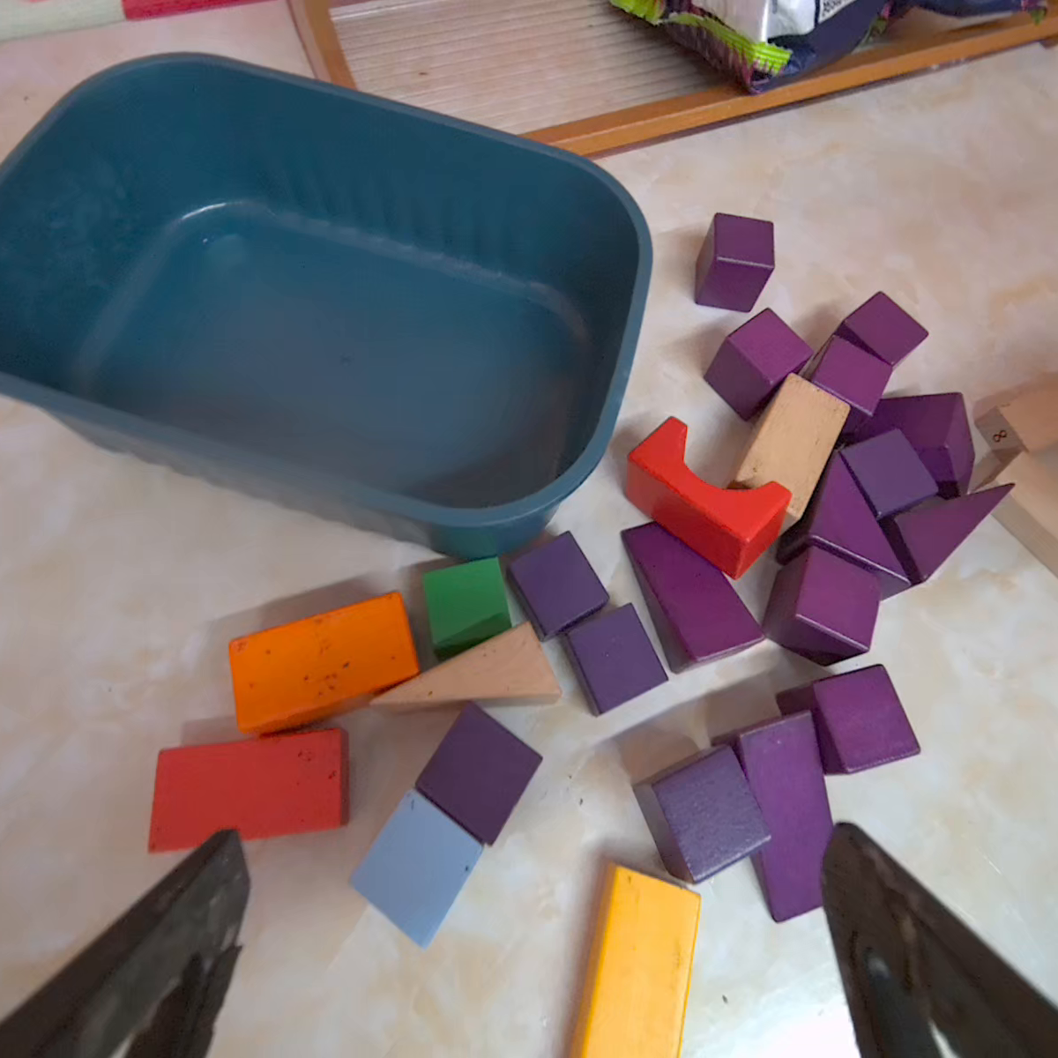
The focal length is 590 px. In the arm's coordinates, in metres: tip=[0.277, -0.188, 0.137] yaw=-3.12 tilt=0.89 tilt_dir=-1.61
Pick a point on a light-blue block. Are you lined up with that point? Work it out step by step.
Light-blue block: pixel (417, 865)
Going straight down, the gripper lands at: (507, 828)
Offset right in the image ≈ -0.027 m
Offset up in the image ≈ -0.008 m
Image right, in the arm's axes = (cos(yaw), sin(yaw)) = (cos(-3.12), sin(-3.12)) = (-1.000, -0.022)
Image up, in the arm's axes = (-sin(yaw), cos(yaw)) = (0.022, -1.000)
Move = offset right · image right + offset up · image up = -0.027 · (-1.000, -0.022) + (-0.008) · (0.022, -1.000) = (0.027, 0.009) m
New position = tip + move = (0.277, -0.188) + (0.027, 0.009) = (0.304, -0.179) m
Distance to move = √(0.027² + 0.009²) = 0.028 m
Lined up (within 0.02 m)? 0.028 ≥ 0.02, so no
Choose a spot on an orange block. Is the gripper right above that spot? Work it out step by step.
Orange block: pixel (305, 666)
Going straight down, the gripper lands at: (507, 828)
Offset right in the image ≈ -0.067 m
Offset up in the image ≈ 0.046 m
Image right, in the arm's axes = (cos(yaw), sin(yaw)) = (cos(-3.12), sin(-3.12)) = (-1.000, -0.022)
Image up, in the arm's axes = (-sin(yaw), cos(yaw)) = (0.022, -1.000)
Move = offset right · image right + offset up · image up = -0.067 · (-1.000, -0.022) + 0.046 · (0.022, -1.000) = (0.068, -0.045) m
New position = tip + move = (0.277, -0.188) + (0.068, -0.045) = (0.345, -0.233) m
Distance to move = √(0.068² + (-0.045)²) = 0.082 m
Lined up (within 0.02 m)? 0.082 ≥ 0.02, so no
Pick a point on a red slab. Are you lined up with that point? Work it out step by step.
Red slab: pixel (264, 787)
Going straight down, the gripper lands at: (507, 828)
Offset right in the image ≈ -0.080 m
Offset up in the image ≈ 0.012 m
Image right, in the arm's axes = (cos(yaw), sin(yaw)) = (cos(-3.12), sin(-3.12)) = (-1.000, -0.022)
Image up, in the arm's axes = (-sin(yaw), cos(yaw)) = (0.022, -1.000)
Move = offset right · image right + offset up · image up = -0.080 · (-1.000, -0.022) + 0.012 · (0.022, -1.000) = (0.080, -0.010) m
New position = tip + move = (0.277, -0.188) + (0.080, -0.010) = (0.357, -0.198) m
Distance to move = √(0.080² + (-0.010)²) = 0.081 m
Lined up (within 0.02 m)? 0.081 ≥ 0.02, so no
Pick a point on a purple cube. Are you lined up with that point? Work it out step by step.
Purple cube: pixel (734, 262)
Going straight down, the gripper lands at: (507, 828)
Offset right in the image ≈ 0.105 m
Offset up in the image ≈ 0.222 m
Image right, in the arm's axes = (cos(yaw), sin(yaw)) = (cos(-3.12), sin(-3.12)) = (-1.000, -0.022)
Image up, in the arm's axes = (-sin(yaw), cos(yaw)) = (0.022, -1.000)
Move = offset right · image right + offset up · image up = 0.105 · (-1.000, -0.022) + 0.222 · (0.022, -1.000) = (-0.100, -0.224) m
New position = tip + move = (0.277, -0.188) + (-0.100, -0.224) = (0.177, -0.412) m
Distance to move = √((-0.100)² + (-0.224)²) = 0.245 m
Lined up (within 0.02 m)? 0.245 ≥ 0.02, so no
